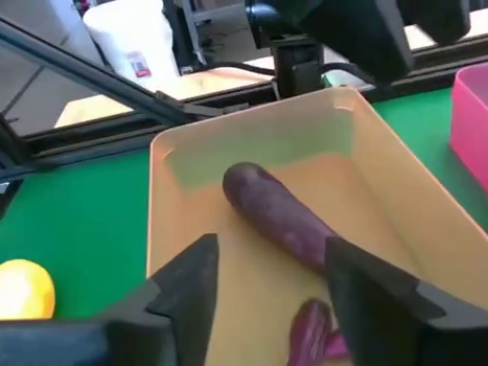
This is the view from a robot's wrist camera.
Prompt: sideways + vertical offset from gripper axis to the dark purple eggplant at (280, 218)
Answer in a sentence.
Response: The sideways and vertical offset from the gripper's axis to the dark purple eggplant at (280, 218) is 17 mm to the right and 51 mm down.

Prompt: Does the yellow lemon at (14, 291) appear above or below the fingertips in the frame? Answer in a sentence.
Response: The yellow lemon at (14, 291) appears below the fingertips in the frame.

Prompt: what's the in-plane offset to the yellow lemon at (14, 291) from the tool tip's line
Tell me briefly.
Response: Just 169 mm to the left and 91 mm down.

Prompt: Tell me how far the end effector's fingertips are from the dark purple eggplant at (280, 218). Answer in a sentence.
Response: The fingertips are 142 mm from the dark purple eggplant at (280, 218).

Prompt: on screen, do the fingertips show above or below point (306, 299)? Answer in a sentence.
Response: In the image, the fingertips are above point (306, 299).

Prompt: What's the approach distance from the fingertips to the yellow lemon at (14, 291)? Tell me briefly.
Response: The yellow lemon at (14, 291): 97 mm.

